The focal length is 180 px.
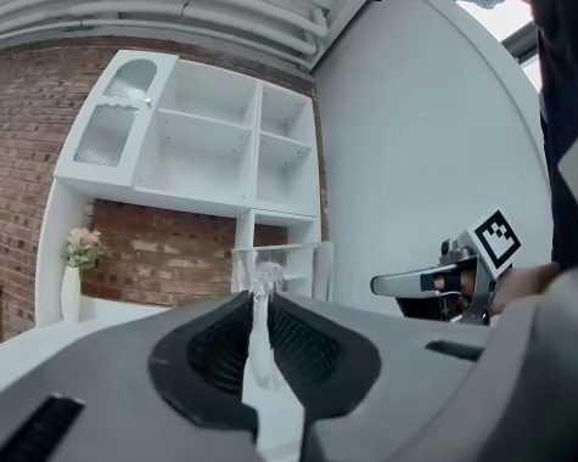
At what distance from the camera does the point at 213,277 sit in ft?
2.721

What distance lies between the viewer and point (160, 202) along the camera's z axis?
1.923 ft

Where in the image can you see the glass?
[285,265]

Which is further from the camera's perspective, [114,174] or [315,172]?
[315,172]

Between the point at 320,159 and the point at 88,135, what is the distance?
130.9cm

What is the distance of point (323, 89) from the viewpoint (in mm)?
1278

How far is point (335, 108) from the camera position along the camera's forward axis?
117.1 cm

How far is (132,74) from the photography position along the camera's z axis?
40.4 cm

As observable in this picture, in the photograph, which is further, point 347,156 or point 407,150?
point 347,156

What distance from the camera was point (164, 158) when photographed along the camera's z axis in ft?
2.256

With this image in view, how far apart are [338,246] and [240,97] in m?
1.024

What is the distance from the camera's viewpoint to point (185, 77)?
1.957 ft

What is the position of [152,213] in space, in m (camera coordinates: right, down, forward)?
(-0.625, -0.066, 0.703)

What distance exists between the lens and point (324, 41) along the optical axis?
3.310 ft

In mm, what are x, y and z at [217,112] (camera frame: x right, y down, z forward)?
(-375, -644, 815)

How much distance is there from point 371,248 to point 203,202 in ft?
2.711

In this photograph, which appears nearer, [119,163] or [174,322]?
[174,322]

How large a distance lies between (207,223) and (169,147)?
0.420 metres
